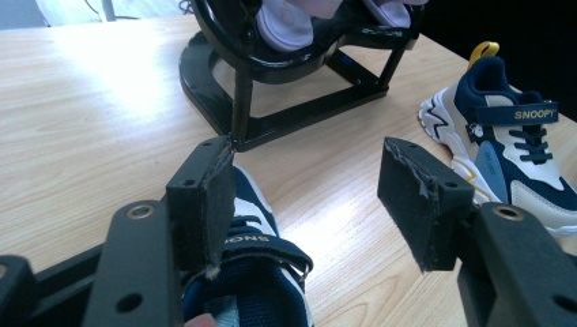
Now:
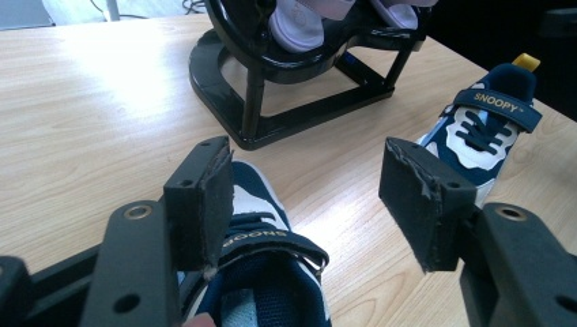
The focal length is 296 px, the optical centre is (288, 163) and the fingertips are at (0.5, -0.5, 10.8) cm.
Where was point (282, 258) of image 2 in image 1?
[264, 264]
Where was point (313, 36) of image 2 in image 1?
[302, 35]
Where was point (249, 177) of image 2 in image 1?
[237, 180]
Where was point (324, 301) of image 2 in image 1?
[307, 309]
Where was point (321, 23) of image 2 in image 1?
[311, 22]
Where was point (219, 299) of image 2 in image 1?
[202, 306]
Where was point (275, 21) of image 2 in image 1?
[262, 20]
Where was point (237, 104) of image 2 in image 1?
[227, 105]
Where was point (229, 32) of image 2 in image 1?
[215, 31]
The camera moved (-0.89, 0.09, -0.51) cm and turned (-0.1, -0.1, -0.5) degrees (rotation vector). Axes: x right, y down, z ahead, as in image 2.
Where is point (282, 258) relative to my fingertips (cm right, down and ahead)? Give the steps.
In image 1: (264, 264)
Lens distortion: small
Corrected for the turn = (264, 264) rotated by (0.1, 0.1, 0.5) degrees = (264, 263)
Parallax in x = 264 - 282 = -18 px
Pixels from centre = 264 - 288 = -24 px
Depth = (focal length * move right - pixels from centre * move ahead) / parallax = (296 * (-0.89) - (-24) * (-0.51)) / (-18) = (-263.44 - 12.24) / (-18) = -275.68 / (-18) = 15.3 cm
Right of the camera = (x - centre x) * depth / focal length = (282 - 288) * 15.3 / 296 = -0.3 cm
Down from the camera = (y - centre y) * depth / focal length = (258 - 163) * 15.3 / 296 = 4.9 cm
Offset = (right, down, depth) - fingertips = (-0.3, 4.9, 15.3) - (0.5, -0.5, 10.8) = (-0.8, 5.4, 4.5) cm
Would closing now pinch that exact spot? no
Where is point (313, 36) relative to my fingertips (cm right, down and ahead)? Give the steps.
In image 1: (302, 35)
Lens distortion: small
Corrected for the turn = (302, 35) rotated by (0.1, 0.1, 0.5) degrees = (304, 35)
Parallax in x = 304 - 313 = -9 px, too small to triangulate
Depth by eye ≈ 26.7 cm
Right of the camera = (x - centre x) * depth / focal length = (313 - 288) * 26.7 / 296 = 2.3 cm
Down from the camera = (y - centre y) * depth / focal length = (36 - 163) * 26.7 / 296 = -11.5 cm
Offset = (right, down, depth) - fingertips = (2.3, -11.5, 26.7) - (0.5, -0.5, 10.8) = (1.8, -11.0, 15.9) cm
Would closing now pinch that exact spot? no
